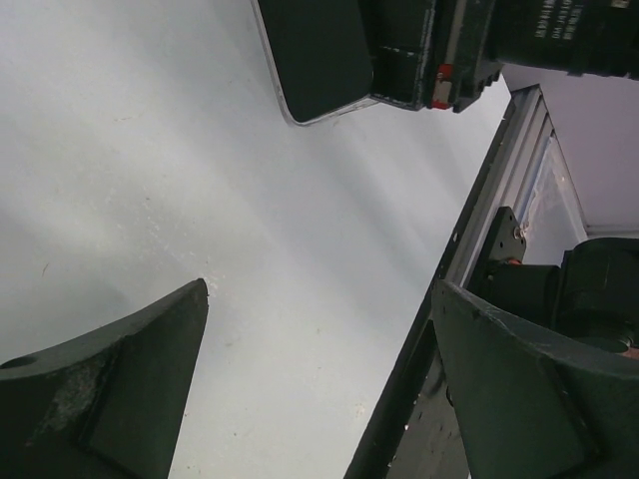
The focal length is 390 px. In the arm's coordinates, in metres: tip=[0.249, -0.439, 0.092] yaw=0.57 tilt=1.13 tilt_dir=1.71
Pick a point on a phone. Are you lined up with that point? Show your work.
Phone: at (315, 55)
Going straight down, the gripper lands at: (219, 285)
Offset right in the picture: about 0.034 m
Offset up in the picture: about 0.125 m
Picture right, in the arm's axes = (cos(yaw), sin(yaw)) = (cos(0.57), sin(0.57)) = (0.842, 0.540)
Picture up, in the arm's axes = (-sin(yaw), cos(yaw)) = (-0.540, 0.842)
Move = offset right * picture right + offset up * picture up = 0.034 * (0.842, 0.540) + 0.125 * (-0.540, 0.842) = (-0.039, 0.124) m
Goal = tip + move = (0.249, -0.439) + (-0.039, 0.124) = (0.210, -0.315) m
Distance to move = sqrt((-0.039)^2 + 0.124^2) = 0.130 m
Lined up (within 0.02 m)? 0.130 >= 0.02, so no
